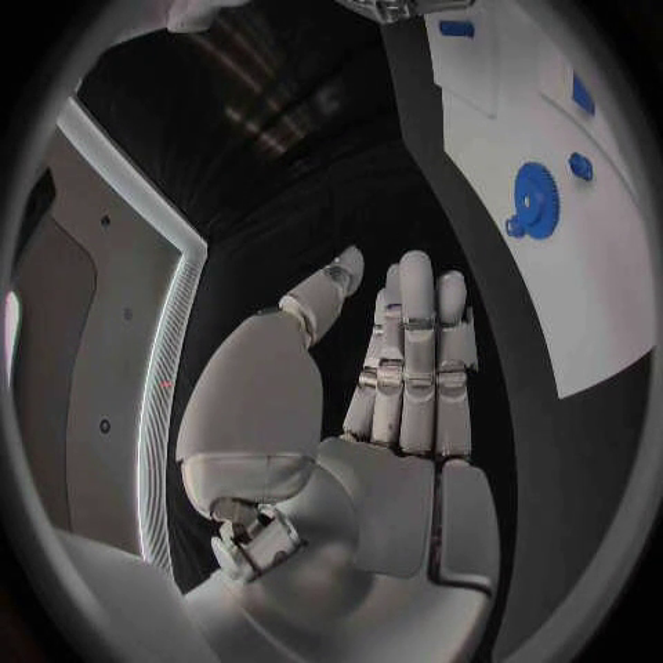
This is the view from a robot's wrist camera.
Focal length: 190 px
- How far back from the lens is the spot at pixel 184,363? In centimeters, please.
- approximately 117.0 cm
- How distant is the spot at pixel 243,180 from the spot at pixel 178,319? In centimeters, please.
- approximately 98.2 cm
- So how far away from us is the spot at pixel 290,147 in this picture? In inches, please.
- approximately 38.8 in
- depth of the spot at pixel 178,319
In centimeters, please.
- approximately 118.0 cm
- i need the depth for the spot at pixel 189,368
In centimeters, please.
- approximately 112.5 cm
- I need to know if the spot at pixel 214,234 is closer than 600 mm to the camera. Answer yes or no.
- no
